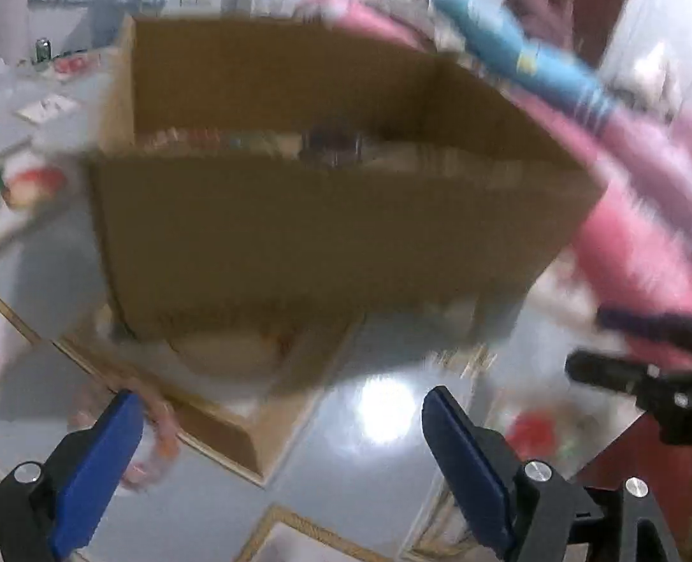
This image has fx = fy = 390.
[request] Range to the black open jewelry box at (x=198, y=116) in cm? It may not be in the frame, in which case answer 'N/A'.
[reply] N/A
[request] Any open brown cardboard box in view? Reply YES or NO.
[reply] YES
